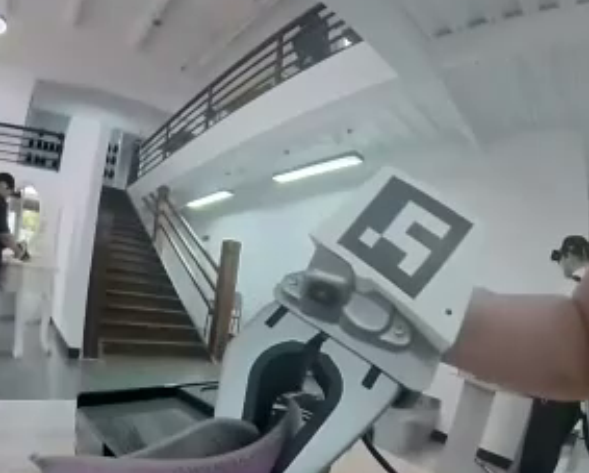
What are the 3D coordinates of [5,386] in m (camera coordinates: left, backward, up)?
(1.681, -1.175, -0.809)

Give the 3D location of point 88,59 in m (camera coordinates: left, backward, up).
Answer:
(3.661, -5.330, 3.827)

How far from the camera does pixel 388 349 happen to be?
0.171 m

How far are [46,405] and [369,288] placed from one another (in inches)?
19.31

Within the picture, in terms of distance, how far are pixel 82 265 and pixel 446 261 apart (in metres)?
2.665

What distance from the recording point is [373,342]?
173mm

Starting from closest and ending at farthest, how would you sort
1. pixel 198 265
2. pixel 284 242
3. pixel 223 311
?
pixel 223 311
pixel 198 265
pixel 284 242

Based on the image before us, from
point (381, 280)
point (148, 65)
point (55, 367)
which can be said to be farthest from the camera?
point (148, 65)

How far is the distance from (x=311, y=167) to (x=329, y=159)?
257 millimetres

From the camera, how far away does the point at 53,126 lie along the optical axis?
5151mm

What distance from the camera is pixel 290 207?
176.03 inches

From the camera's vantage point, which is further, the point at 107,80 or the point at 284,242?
the point at 107,80

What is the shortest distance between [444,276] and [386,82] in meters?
2.633

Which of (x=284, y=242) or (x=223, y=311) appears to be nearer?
(x=223, y=311)

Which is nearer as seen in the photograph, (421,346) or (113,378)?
(421,346)

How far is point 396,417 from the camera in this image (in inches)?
103.94

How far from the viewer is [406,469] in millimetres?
405

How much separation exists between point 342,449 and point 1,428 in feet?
1.369

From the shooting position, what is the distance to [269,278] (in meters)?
4.425

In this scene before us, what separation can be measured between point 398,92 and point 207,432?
284.0 centimetres

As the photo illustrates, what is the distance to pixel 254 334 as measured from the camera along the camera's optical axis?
0.181 meters

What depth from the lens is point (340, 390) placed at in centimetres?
16.0

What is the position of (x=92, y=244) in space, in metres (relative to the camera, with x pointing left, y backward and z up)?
(1.584, -2.206, 0.012)
